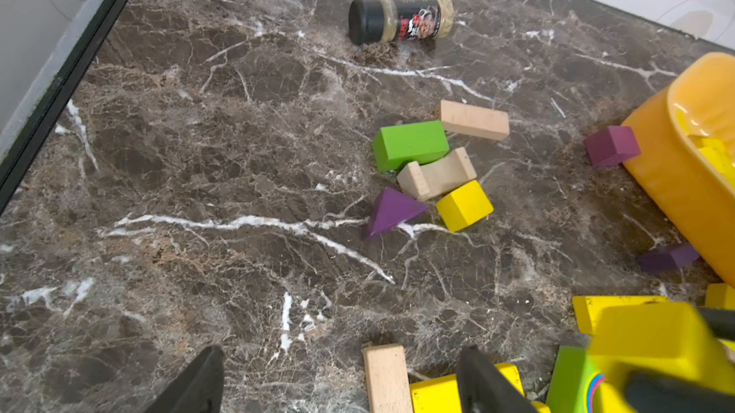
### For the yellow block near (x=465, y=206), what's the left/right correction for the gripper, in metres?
right by 0.107 metres

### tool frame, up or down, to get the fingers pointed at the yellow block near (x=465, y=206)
down

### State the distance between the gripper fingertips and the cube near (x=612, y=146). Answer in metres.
0.367 metres

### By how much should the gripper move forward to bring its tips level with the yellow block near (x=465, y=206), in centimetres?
16.4 centimetres

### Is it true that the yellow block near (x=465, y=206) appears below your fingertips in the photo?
no

